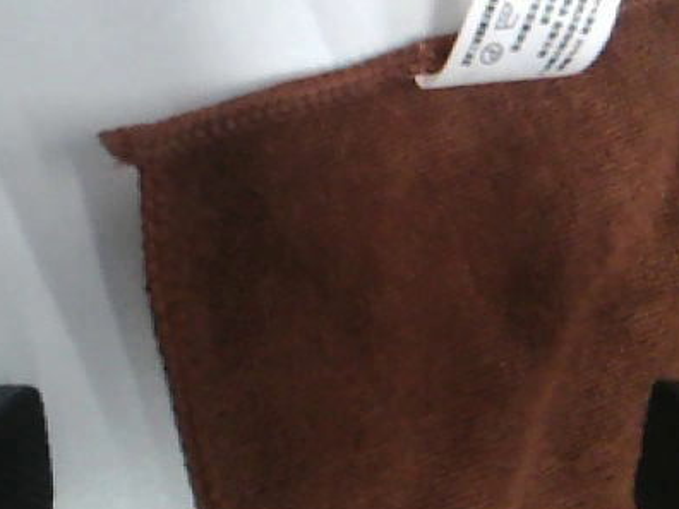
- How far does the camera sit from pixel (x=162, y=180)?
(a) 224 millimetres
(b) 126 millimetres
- (b)
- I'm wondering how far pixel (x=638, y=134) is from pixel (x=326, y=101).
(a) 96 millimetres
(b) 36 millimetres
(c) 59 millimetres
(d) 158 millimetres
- (c)
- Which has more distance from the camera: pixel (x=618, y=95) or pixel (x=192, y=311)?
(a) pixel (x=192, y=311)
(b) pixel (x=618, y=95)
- (b)
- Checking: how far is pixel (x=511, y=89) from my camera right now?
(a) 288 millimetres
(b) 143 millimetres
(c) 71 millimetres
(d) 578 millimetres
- (b)
